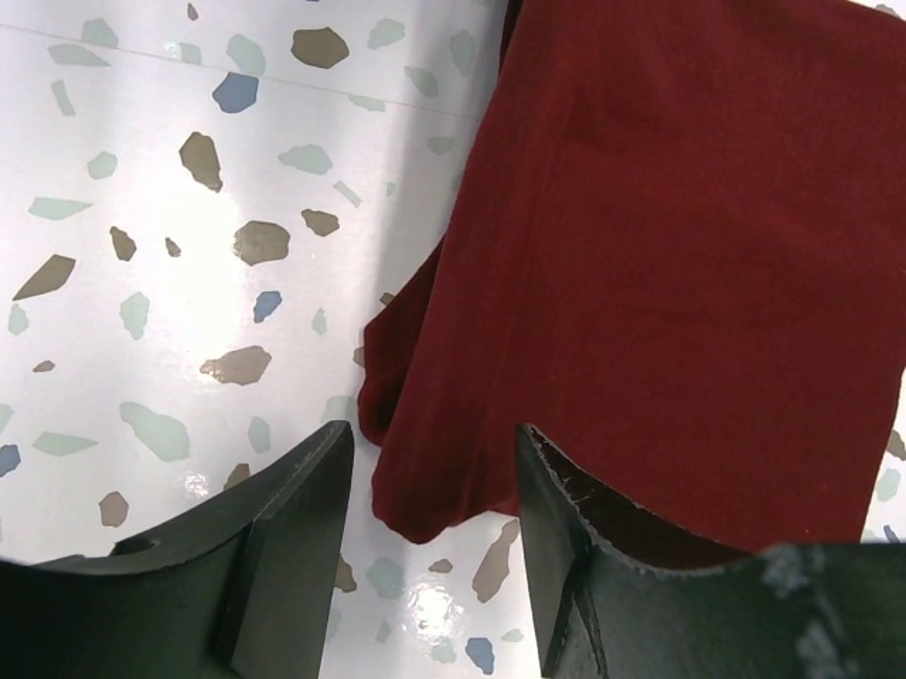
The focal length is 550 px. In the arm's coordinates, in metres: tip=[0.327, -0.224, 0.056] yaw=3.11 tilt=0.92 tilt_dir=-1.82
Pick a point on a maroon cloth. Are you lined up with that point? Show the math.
Maroon cloth: at (666, 279)
Going straight down, the gripper lands at: (425, 432)
Gap right in the image ≈ 0.092 m
Gap up in the image ≈ 0.051 m
Image right, in the arm's axes = (cos(yaw), sin(yaw)) = (cos(3.11), sin(3.11)) = (-1.000, 0.032)
Image up, in the arm's axes = (-sin(yaw), cos(yaw)) = (-0.032, -1.000)
Move = gap right * image right + gap up * image up = 0.092 * (-1.000, 0.032) + 0.051 * (-0.032, -1.000) = (-0.094, -0.048) m
Goal = tip + move = (0.327, -0.224) + (-0.094, -0.048) = (0.233, -0.272) m
Distance to move = sqrt((-0.094)^2 + (-0.048)^2) = 0.106 m
Lined up (within 0.02 m)? 0.106 >= 0.02, so no
